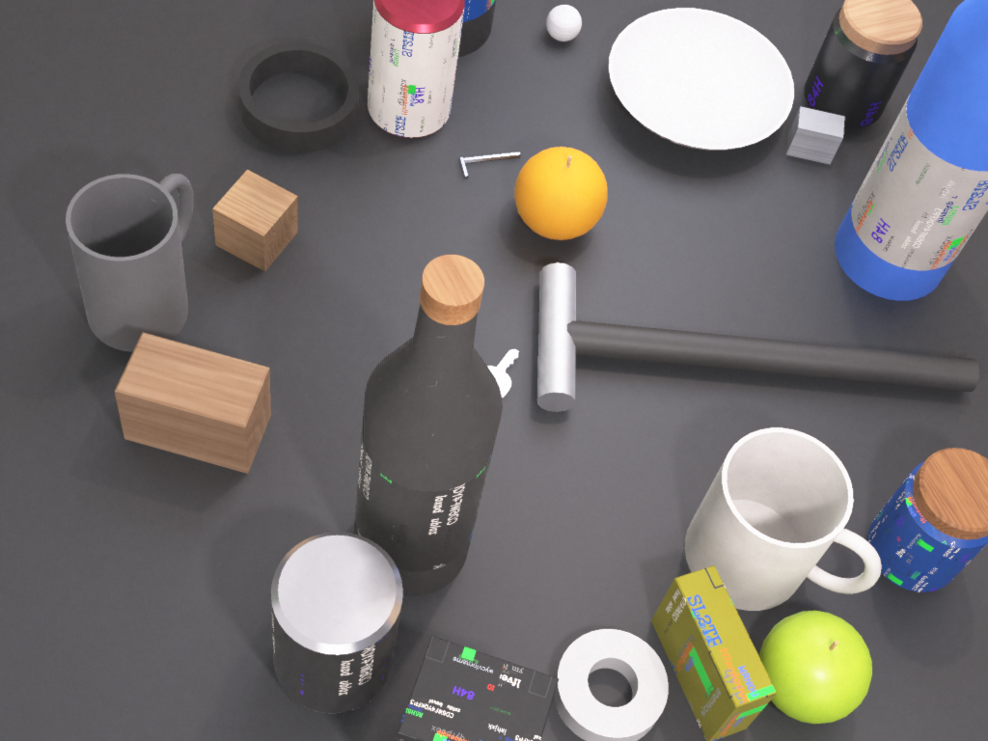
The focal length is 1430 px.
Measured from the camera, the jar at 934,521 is 89.3 cm away.
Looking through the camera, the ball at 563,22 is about 117.2 cm away.
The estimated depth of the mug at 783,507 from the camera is 97.0 cm.
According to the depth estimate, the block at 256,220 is 100.9 cm from the camera.
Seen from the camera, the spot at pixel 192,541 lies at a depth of 92.3 cm.
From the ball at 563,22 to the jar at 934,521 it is 52.0 cm.
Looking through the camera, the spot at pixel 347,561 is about 81.0 cm away.
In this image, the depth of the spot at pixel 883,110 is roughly 117.6 cm.
